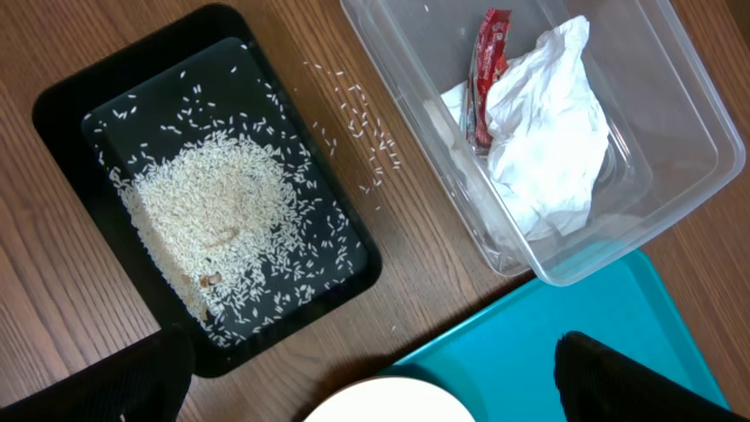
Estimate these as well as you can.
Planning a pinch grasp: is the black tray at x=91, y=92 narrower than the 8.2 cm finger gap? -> No
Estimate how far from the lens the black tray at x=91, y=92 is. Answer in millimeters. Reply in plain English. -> The black tray at x=91, y=92 has a depth from the camera of 326 mm.
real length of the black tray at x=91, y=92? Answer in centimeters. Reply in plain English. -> Along its longest axis, the black tray at x=91, y=92 measures 28.7 cm.
